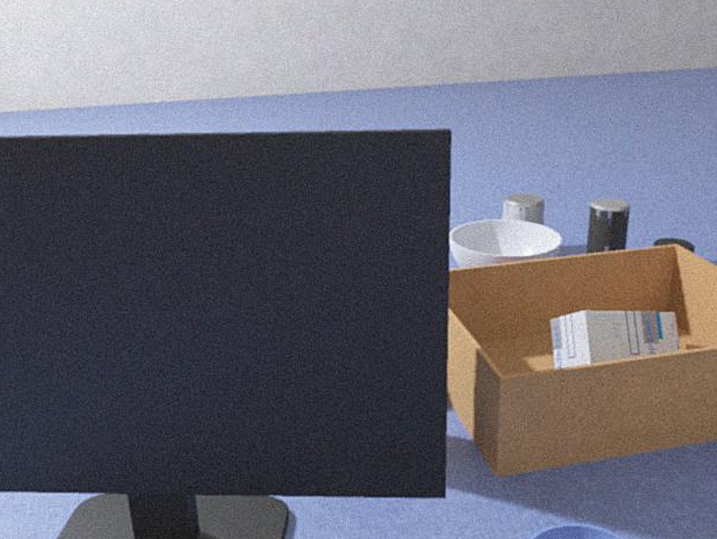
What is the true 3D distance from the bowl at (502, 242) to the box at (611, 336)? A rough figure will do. Roughly 53cm.
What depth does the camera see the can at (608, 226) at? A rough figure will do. Roughly 130cm.
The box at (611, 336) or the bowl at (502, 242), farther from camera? The bowl.
